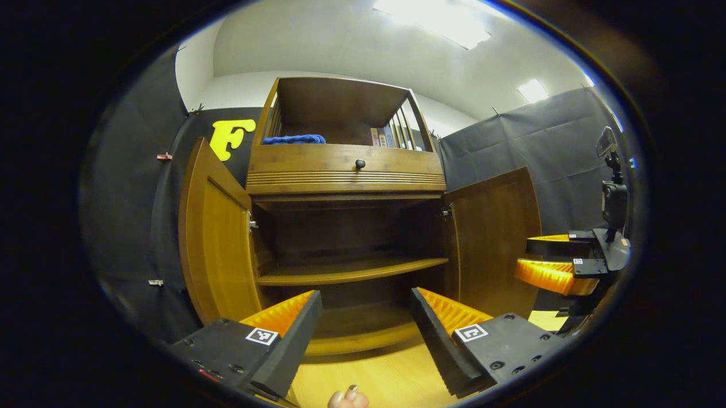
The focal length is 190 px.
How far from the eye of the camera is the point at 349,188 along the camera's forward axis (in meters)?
0.445

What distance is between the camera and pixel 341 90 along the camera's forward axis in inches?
25.50

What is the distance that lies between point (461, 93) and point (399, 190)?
2.415m

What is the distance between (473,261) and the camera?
40.0 cm

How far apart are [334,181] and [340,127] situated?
614mm

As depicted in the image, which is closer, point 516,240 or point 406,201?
point 516,240

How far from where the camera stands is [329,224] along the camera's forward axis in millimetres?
755

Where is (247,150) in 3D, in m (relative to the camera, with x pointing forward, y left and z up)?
(0.783, 0.601, 0.322)

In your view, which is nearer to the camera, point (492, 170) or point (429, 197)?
point (429, 197)

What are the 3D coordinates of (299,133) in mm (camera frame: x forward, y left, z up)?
(837, 325, 408)

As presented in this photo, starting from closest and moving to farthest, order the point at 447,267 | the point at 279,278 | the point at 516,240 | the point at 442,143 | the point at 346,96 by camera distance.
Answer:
the point at 516,240, the point at 279,278, the point at 447,267, the point at 346,96, the point at 442,143

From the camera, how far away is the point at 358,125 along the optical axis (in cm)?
92.0

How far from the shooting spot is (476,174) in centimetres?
113.7

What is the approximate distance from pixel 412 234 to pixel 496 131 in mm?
1072

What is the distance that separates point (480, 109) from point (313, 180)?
9.501 ft

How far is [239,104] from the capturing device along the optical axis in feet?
2.746

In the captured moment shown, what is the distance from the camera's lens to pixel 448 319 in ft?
0.267

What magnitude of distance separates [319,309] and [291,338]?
0.071 metres

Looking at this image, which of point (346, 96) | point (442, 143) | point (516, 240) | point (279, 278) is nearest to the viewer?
point (516, 240)

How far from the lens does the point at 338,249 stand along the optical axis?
739mm

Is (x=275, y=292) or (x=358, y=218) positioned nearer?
(x=275, y=292)

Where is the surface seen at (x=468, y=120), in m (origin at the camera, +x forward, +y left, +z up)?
(2.112, -1.552, 1.391)

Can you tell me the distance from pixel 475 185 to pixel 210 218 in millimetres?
534
